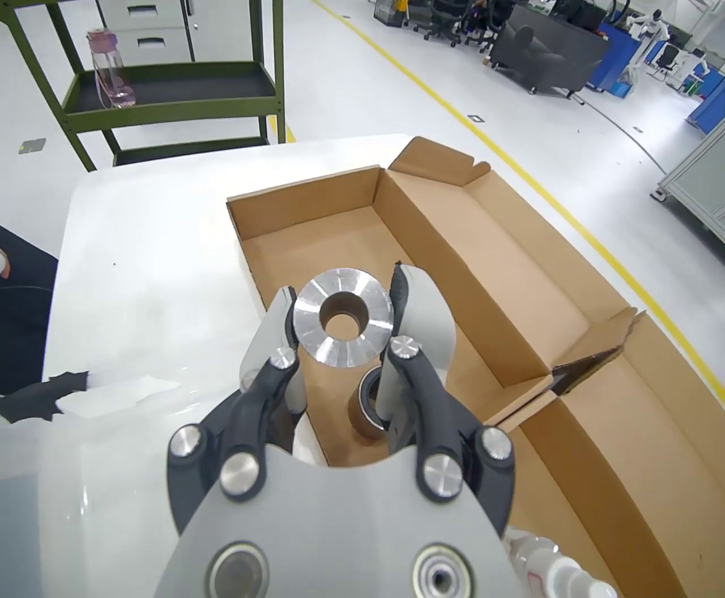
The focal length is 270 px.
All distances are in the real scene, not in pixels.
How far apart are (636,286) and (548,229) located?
1.41m

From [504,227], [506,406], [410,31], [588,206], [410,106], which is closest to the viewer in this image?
[506,406]

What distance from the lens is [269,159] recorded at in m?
0.47

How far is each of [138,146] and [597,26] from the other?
13.267 feet

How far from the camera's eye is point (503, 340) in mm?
274

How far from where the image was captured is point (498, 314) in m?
0.27

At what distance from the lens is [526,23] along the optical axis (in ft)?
8.00

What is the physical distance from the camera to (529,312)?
28.9cm

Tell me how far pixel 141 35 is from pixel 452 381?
7.027ft

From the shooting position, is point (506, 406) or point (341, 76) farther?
point (341, 76)

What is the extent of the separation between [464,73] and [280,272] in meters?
3.42

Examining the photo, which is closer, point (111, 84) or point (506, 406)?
point (506, 406)

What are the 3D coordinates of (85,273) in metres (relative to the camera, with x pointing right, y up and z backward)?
(-0.323, 0.016, -0.315)

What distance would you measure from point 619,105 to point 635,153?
55.95 inches

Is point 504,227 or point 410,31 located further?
point 410,31

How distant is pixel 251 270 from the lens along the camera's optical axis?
31.0 centimetres

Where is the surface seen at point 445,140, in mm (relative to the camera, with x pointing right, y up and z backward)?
(632, 997, -1798)

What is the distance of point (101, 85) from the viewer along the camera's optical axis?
2.716 ft

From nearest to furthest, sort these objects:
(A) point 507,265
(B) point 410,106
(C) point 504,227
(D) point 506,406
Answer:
1. (D) point 506,406
2. (A) point 507,265
3. (C) point 504,227
4. (B) point 410,106

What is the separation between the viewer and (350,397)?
0.854ft

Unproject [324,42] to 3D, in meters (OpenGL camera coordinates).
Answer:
(-0.271, 2.482, -2.639)

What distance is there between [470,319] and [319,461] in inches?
8.42

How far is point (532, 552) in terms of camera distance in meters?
0.14
